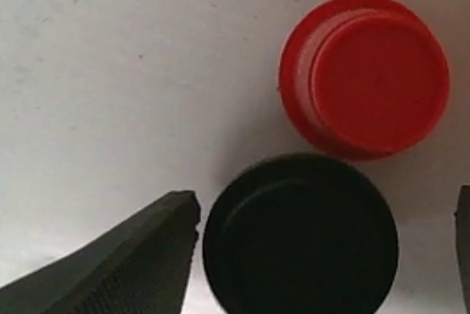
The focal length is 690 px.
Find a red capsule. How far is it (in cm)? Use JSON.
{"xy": [361, 74], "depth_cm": 11.9}
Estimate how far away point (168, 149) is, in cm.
16.1
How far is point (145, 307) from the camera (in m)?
0.115
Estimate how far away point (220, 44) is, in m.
0.158
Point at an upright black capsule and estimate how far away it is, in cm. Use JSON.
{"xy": [300, 249], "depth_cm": 12.0}
